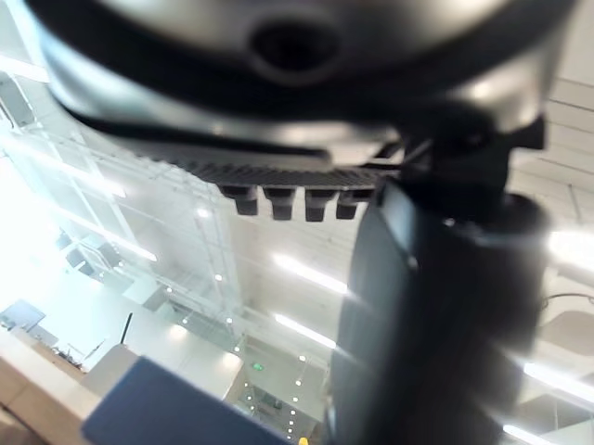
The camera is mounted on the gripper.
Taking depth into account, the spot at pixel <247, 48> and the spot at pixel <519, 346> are 2.4 inches apart.
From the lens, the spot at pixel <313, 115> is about 1.8 inches away.
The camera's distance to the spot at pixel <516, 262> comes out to 1.6 inches.
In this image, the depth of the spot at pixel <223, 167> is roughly 2.4 inches.
